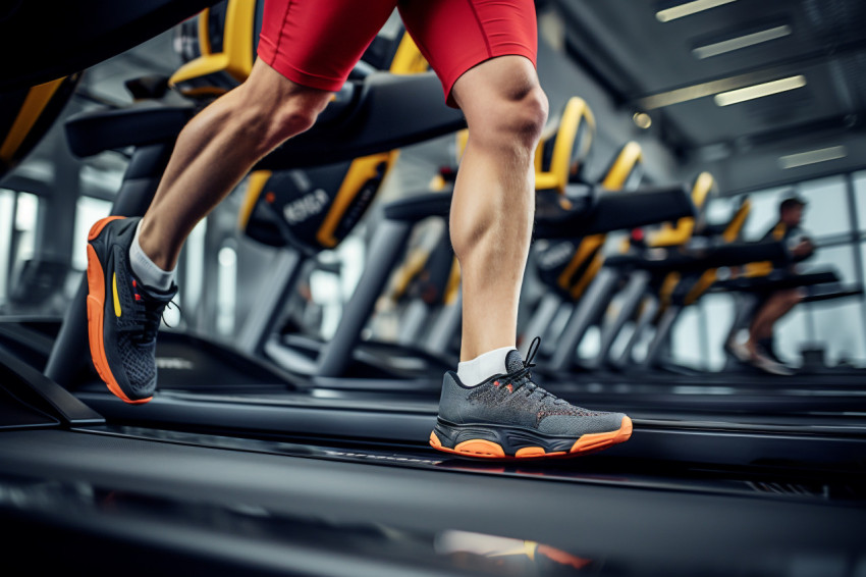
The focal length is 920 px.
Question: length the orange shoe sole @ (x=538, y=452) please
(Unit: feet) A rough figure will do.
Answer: About 1 foot.

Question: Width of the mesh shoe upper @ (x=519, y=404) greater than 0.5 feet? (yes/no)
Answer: No.

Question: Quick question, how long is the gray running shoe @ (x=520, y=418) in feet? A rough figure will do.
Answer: About 1 foot.

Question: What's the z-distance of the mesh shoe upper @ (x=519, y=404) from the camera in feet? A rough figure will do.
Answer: About 4 feet.

